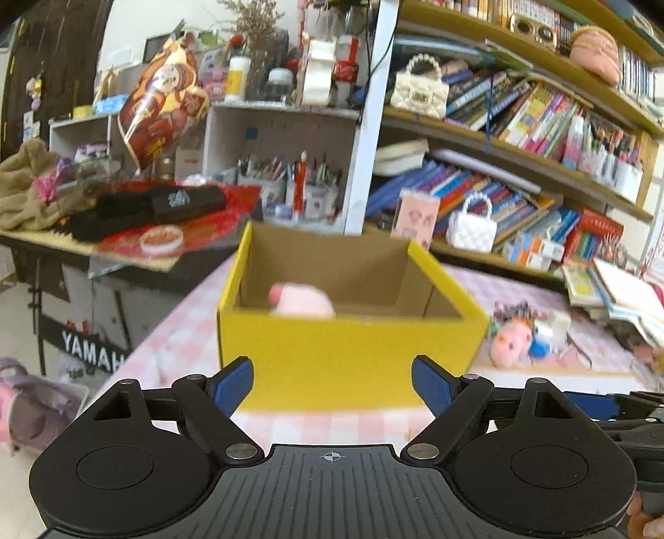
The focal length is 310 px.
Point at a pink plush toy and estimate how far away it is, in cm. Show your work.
Location: (303, 301)
Edge pixels: (268, 299), (331, 301)
Size in the image = √((331 − 268)² + (301 − 299)²) = 63 px
Real size ≈ 6.9 cm
Depth = focal length × real size / size in the image = 310 × 6.9 / 63 = 34.0 cm
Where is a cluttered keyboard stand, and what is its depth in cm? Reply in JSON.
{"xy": [125, 232], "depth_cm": 51.4}
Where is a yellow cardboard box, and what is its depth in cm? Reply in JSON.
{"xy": [353, 357], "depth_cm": 25.2}
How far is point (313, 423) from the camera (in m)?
0.275
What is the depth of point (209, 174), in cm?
75.0
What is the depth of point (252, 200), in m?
0.680
